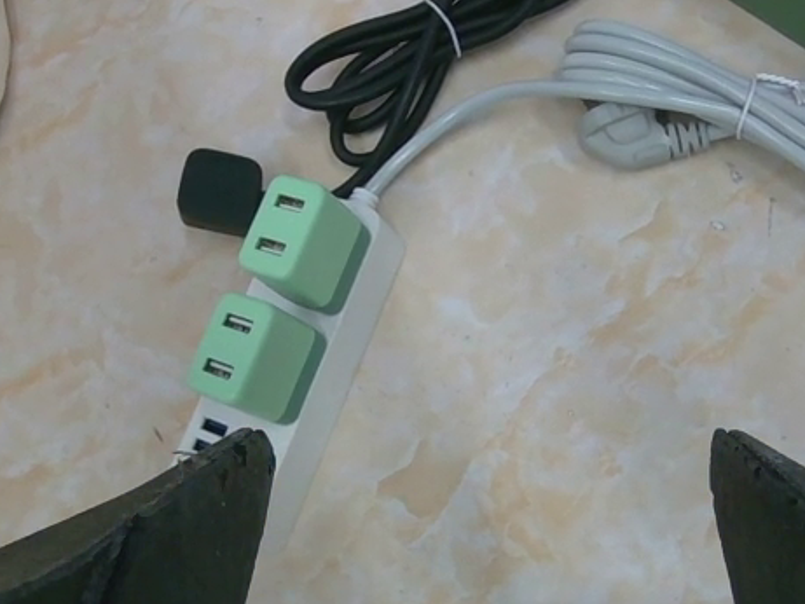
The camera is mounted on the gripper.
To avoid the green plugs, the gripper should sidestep right.
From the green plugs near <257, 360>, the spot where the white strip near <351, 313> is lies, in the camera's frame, 2.4 centimeters to the right, 2.0 centimeters up and 5.3 centimeters forward.
